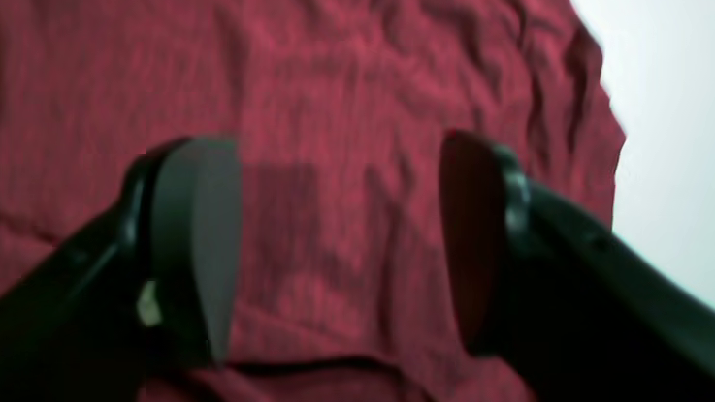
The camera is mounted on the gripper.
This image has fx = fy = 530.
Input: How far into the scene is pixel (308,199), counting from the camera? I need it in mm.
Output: 217 mm
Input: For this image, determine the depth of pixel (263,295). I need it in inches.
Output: 8.1 in
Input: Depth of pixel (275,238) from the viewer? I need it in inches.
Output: 8.3 in
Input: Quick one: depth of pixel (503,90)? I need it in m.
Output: 0.252 m
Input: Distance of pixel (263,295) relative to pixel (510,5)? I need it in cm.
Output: 18.2 cm
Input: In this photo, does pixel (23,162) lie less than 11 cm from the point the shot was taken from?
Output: No
